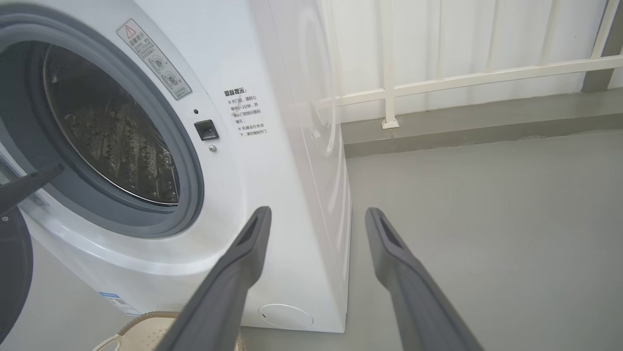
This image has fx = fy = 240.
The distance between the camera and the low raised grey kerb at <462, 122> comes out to 34.8 inches.
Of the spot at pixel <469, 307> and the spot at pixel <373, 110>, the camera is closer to the spot at pixel <469, 307>.
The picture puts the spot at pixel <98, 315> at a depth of 23.6 inches.
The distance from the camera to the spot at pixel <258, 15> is 7.2 inches.
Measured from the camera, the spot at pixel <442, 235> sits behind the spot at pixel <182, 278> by 7.2 inches.
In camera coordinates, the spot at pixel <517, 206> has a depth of 23.9 inches.
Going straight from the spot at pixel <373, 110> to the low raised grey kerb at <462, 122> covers 13.4 inches.
